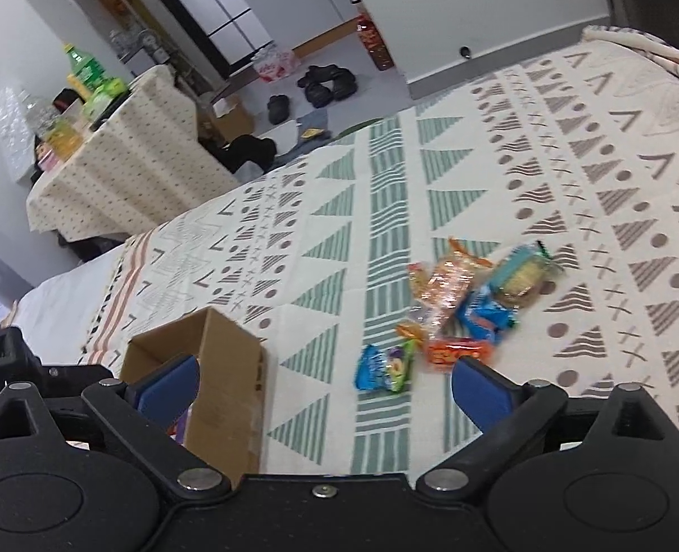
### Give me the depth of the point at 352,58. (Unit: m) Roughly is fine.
About 2.05 metres from the camera.

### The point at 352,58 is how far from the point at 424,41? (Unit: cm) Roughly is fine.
About 78 centimetres apart.

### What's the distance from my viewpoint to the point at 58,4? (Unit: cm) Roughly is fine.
Depth: 126 centimetres.

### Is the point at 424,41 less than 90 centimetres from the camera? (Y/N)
N

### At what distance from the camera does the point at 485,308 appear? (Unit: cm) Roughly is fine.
Close to 34 centimetres.

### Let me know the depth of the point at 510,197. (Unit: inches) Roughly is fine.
16 inches.

